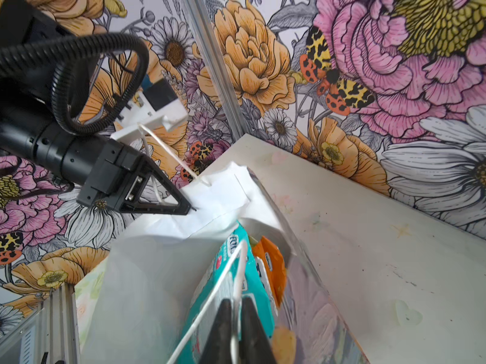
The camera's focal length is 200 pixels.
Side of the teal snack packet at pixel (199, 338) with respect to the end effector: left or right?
For the teal snack packet at pixel (199, 338), it's left.
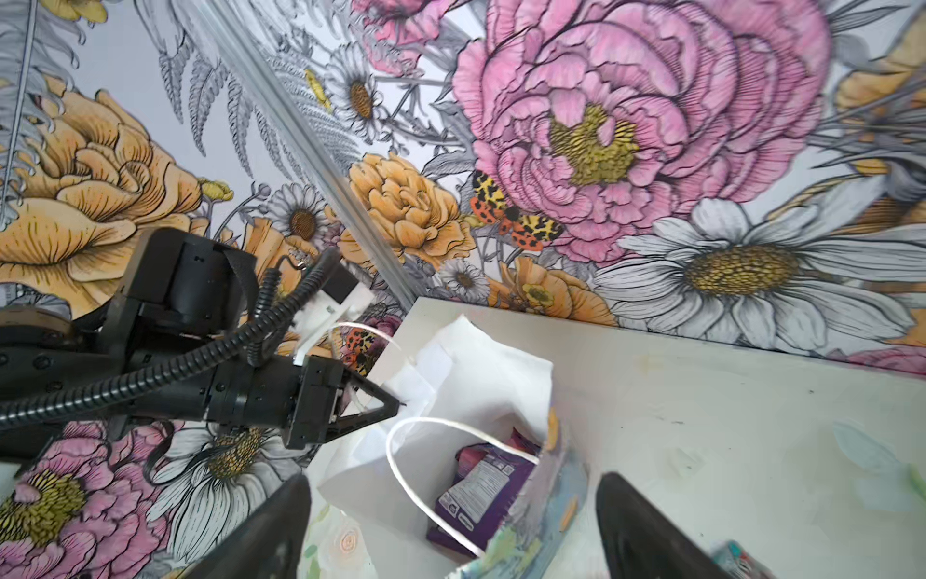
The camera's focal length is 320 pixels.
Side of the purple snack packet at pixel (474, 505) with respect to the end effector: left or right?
For the purple snack packet at pixel (474, 505), it's right.
